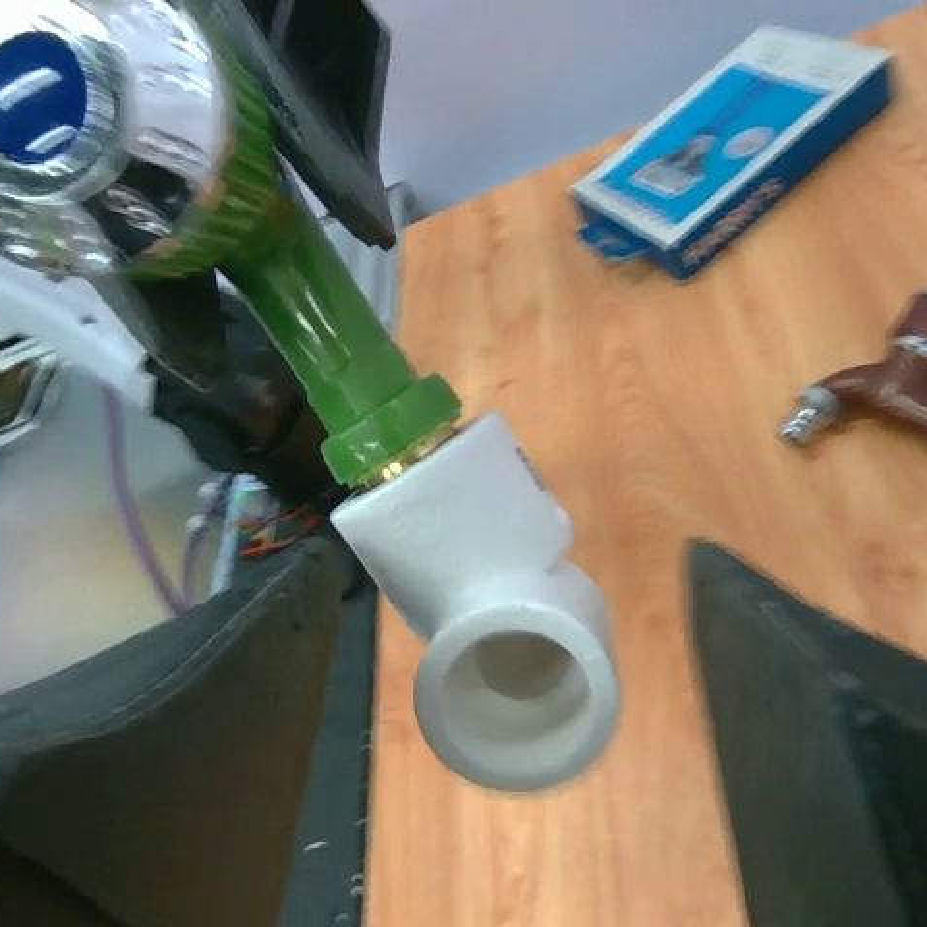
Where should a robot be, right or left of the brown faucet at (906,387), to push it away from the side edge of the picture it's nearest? Right
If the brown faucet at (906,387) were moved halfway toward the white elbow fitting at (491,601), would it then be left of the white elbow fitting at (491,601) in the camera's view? No
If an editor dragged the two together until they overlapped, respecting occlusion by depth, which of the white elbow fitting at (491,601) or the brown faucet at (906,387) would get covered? The brown faucet
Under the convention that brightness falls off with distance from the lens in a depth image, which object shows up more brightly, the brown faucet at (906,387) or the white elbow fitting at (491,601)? The white elbow fitting
